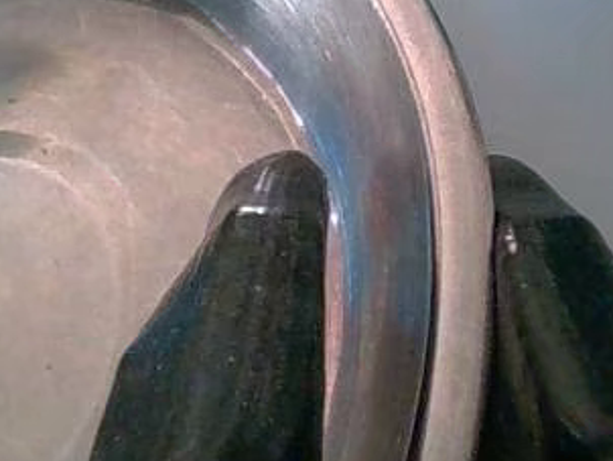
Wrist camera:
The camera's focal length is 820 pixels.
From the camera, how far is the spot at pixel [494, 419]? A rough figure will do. Maybe 69 mm.
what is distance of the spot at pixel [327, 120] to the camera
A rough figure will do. Depth: 120 mm.
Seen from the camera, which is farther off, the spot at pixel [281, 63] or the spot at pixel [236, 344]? The spot at pixel [281, 63] is further.
